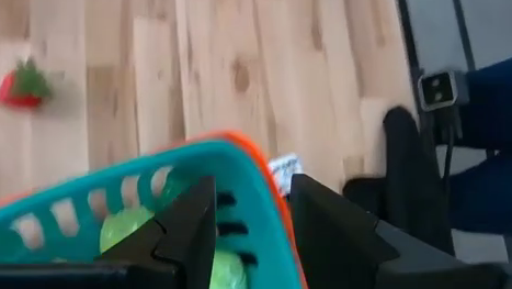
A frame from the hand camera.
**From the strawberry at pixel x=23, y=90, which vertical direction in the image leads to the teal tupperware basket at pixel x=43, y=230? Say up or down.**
Down

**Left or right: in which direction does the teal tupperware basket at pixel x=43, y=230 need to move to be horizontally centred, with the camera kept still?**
Right

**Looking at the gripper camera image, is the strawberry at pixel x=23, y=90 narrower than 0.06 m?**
Yep

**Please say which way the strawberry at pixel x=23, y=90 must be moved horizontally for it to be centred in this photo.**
Right

